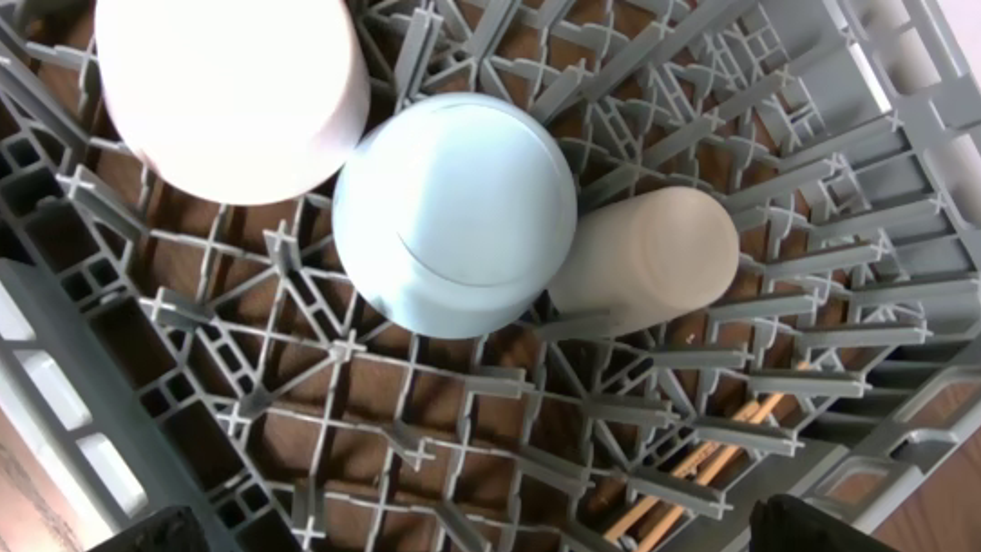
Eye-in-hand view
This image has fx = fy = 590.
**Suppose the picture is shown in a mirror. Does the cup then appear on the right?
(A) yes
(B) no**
(B)

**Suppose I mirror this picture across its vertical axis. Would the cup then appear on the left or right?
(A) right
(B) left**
(B)

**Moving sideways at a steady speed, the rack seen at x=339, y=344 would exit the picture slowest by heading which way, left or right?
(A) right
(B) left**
(A)

